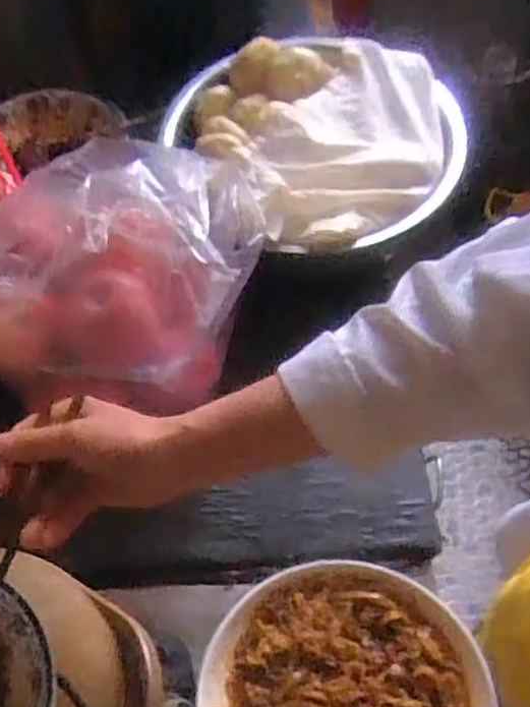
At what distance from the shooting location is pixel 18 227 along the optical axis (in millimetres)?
694

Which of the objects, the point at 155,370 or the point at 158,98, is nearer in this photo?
the point at 155,370

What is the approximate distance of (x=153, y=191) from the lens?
26.46 inches

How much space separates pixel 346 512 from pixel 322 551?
48 millimetres

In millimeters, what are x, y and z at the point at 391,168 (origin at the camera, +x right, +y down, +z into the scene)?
(136, -196, 840)

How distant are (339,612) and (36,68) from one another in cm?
103.3

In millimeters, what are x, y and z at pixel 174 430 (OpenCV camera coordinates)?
(-60, 53, 473)

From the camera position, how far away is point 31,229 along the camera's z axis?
2.280 feet

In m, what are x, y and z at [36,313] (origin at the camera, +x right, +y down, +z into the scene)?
(-0.207, -0.032, 0.656)

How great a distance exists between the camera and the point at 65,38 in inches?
48.00

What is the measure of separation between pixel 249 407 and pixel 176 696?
0.934ft

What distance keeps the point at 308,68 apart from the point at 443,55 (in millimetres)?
860

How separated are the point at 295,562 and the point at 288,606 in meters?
0.056

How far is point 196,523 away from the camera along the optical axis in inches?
27.82

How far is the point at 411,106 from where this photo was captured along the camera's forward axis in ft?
2.991

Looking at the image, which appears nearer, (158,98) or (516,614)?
(516,614)

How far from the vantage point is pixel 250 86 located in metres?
0.921

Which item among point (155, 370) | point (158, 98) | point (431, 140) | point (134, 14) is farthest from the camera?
point (158, 98)

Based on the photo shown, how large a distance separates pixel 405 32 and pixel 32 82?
0.821m

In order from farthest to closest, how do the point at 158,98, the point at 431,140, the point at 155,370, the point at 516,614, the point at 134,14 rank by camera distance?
the point at 158,98 → the point at 134,14 → the point at 431,140 → the point at 155,370 → the point at 516,614

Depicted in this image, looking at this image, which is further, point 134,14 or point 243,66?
point 134,14

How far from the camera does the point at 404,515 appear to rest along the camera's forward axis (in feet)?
2.361

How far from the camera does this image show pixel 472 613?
1.442 m
